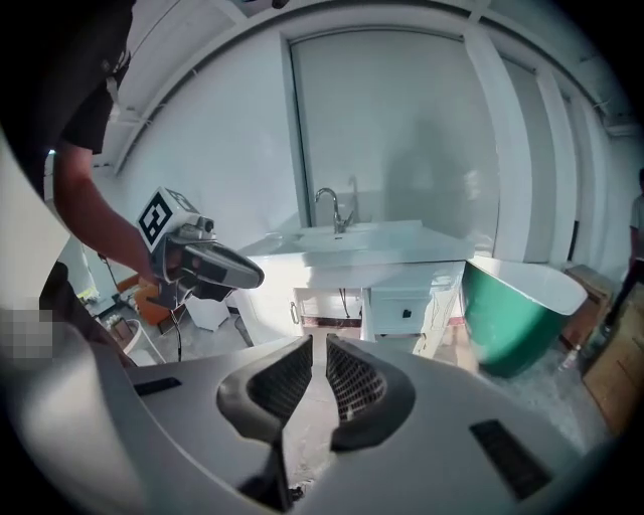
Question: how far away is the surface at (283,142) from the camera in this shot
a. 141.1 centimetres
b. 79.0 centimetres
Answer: b

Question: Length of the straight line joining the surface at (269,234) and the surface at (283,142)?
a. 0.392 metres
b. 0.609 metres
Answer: b

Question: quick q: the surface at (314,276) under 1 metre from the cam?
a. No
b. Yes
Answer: b

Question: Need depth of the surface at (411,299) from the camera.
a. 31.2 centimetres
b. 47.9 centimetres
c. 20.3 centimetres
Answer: b

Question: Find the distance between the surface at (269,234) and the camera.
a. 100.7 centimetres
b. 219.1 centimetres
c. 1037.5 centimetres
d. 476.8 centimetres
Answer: a

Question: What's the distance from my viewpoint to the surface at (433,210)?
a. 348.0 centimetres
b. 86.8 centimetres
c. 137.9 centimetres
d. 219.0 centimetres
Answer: b

